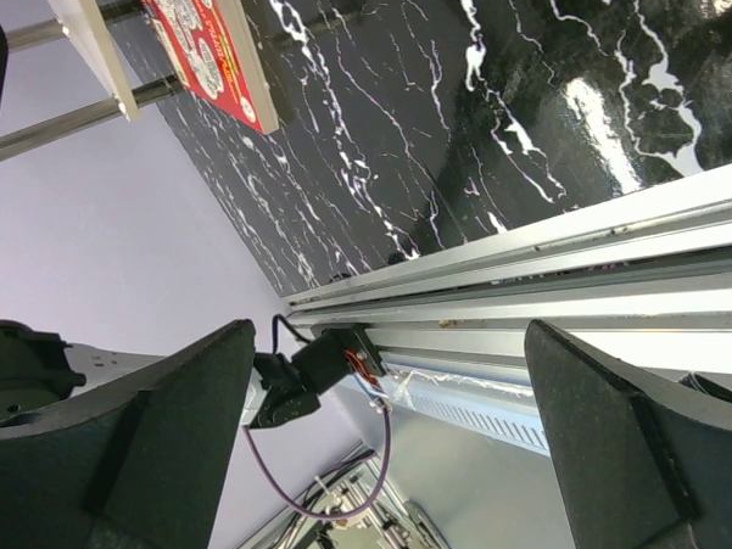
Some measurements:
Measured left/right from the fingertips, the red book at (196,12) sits 6 inches to the left.
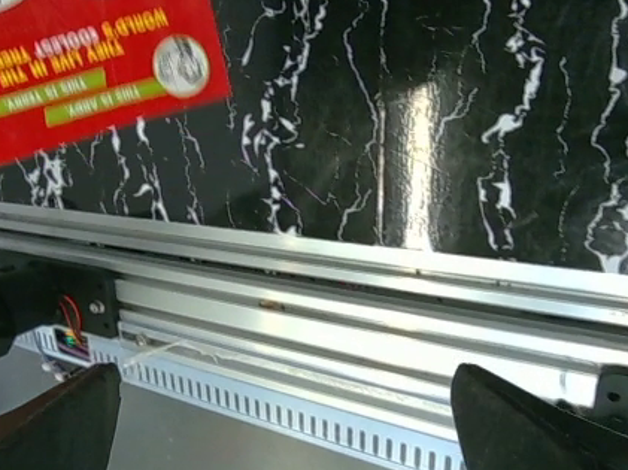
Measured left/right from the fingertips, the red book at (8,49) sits 4 inches to the left.
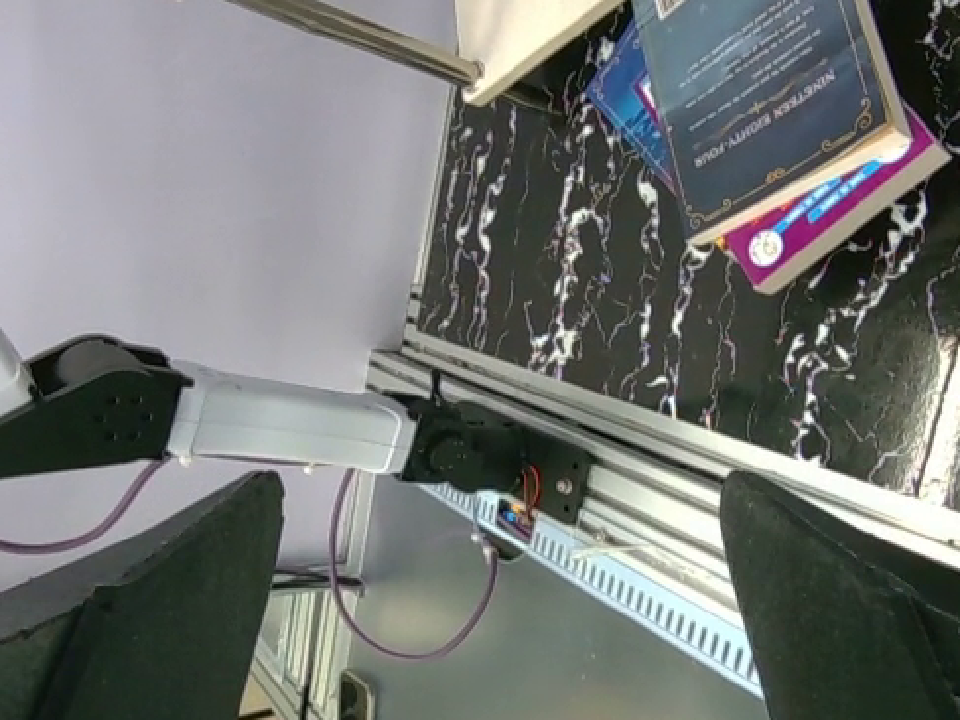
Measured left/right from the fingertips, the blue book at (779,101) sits 7 inches to the right.
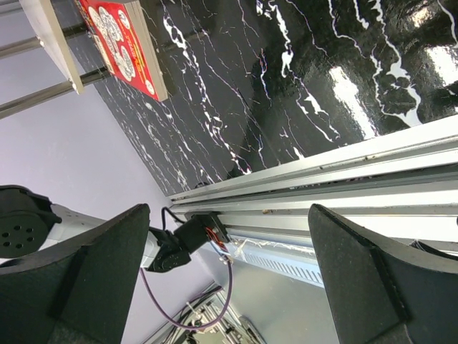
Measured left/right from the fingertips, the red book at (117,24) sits 6 inches to the left.
